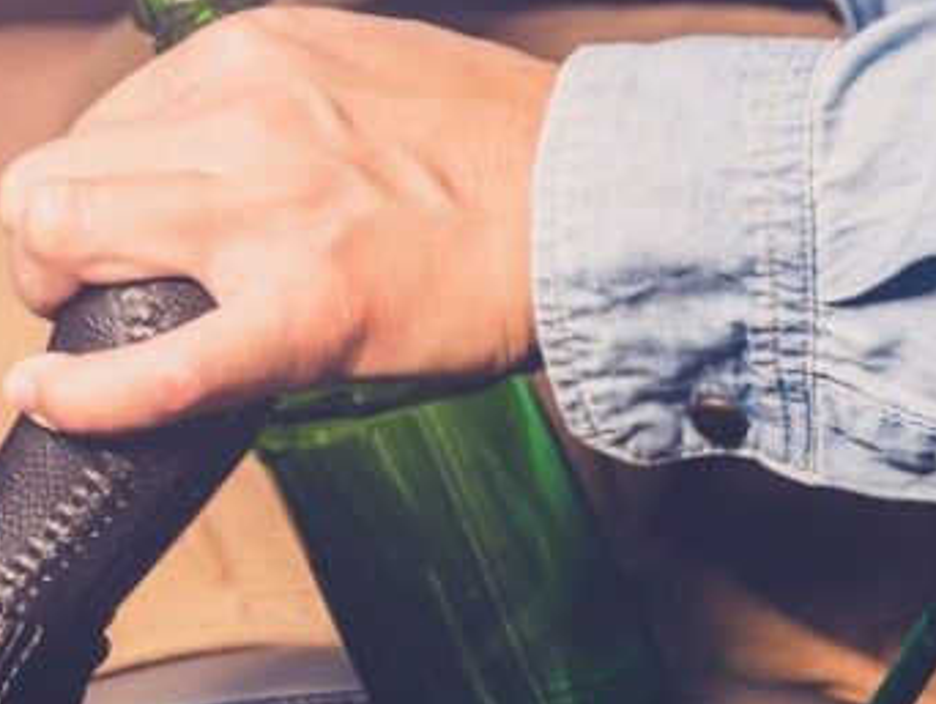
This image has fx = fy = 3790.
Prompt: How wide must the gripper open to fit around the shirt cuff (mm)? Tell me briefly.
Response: Somewhere near 63 millimetres.

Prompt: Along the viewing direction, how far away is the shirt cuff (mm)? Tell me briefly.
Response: The depth is 844 millimetres.

